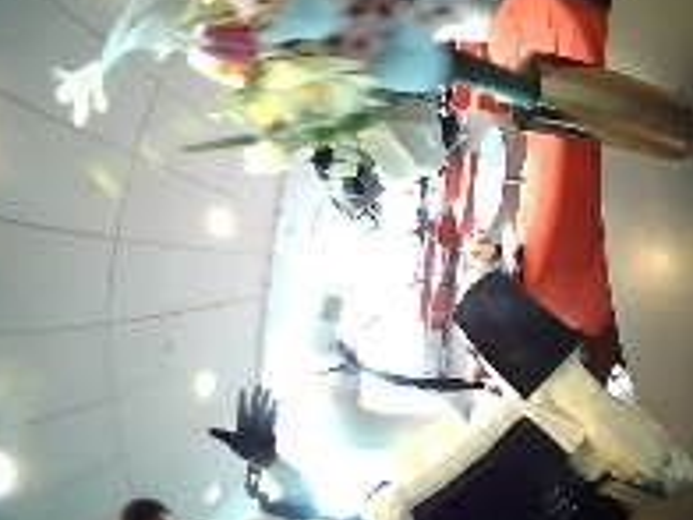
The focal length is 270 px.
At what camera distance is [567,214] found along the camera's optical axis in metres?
0.76

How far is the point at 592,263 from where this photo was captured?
796mm

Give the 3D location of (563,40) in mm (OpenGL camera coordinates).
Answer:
(1063, 1007, -758)

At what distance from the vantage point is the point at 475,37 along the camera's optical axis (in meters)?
1.97

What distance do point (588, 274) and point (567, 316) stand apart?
23.5 cm

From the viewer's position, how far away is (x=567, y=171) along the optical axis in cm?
71.7

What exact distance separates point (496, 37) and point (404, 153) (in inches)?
101.53

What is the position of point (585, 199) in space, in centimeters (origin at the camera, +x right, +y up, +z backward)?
(84.4, 18.1, -72.1)

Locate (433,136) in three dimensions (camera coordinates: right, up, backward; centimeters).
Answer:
(10.0, 13.9, -27.5)

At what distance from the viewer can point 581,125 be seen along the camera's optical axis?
216 millimetres

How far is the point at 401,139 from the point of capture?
26.9 centimetres

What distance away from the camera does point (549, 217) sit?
0.82 meters

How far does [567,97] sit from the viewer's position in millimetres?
201

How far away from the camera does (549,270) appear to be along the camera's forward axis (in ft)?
2.85
